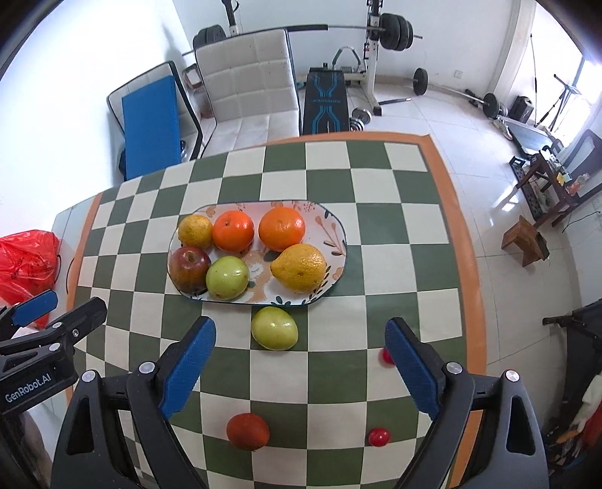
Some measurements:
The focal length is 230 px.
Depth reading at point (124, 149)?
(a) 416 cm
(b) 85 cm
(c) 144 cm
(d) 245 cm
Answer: (b) 85 cm
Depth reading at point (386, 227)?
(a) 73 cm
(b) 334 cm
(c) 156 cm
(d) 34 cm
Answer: (d) 34 cm
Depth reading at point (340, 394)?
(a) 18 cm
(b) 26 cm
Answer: (b) 26 cm
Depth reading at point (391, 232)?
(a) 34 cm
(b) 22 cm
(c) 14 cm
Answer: (a) 34 cm
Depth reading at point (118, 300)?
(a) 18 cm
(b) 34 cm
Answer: (b) 34 cm
